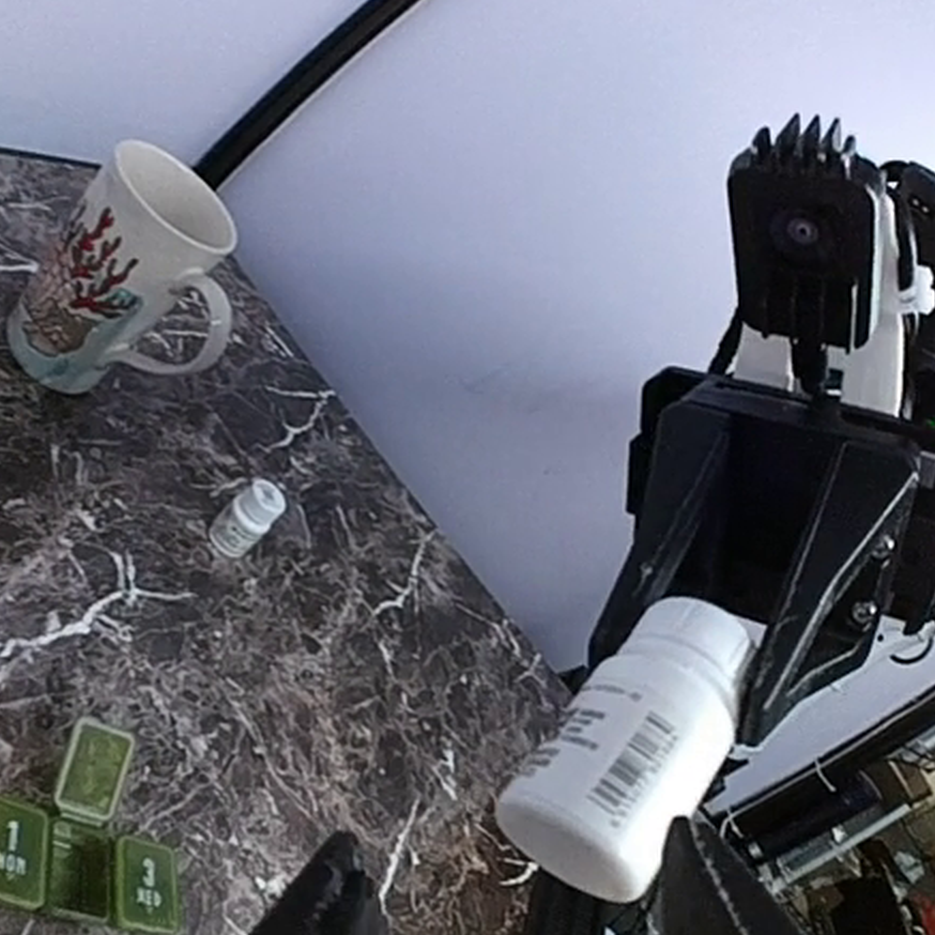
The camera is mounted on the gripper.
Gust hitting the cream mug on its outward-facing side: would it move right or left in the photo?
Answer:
right
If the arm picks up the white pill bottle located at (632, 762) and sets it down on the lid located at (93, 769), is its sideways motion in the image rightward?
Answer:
no
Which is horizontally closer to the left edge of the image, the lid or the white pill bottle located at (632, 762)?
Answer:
the lid
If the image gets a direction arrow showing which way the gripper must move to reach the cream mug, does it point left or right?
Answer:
left
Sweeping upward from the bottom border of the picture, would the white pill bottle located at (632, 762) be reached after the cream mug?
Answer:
no
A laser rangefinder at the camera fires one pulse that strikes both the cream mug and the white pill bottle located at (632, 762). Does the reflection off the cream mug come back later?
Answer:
yes
